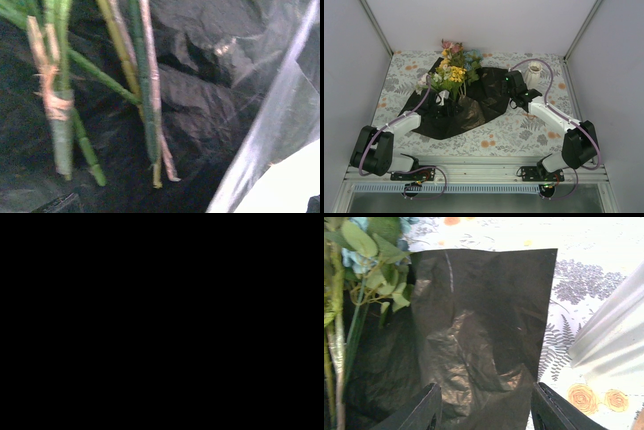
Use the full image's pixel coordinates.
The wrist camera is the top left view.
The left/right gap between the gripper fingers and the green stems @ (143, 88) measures 1.4 in left.
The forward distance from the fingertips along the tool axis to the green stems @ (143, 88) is 3.4 in.
